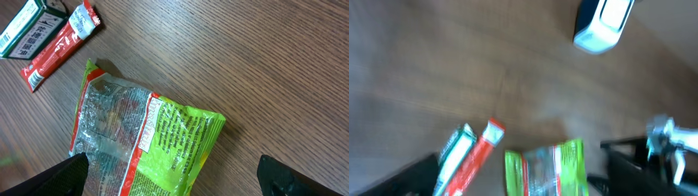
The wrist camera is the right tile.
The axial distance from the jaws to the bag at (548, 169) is 18 cm.
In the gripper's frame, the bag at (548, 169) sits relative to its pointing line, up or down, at 20 cm down.
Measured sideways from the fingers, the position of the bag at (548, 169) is 5 cm to the right.
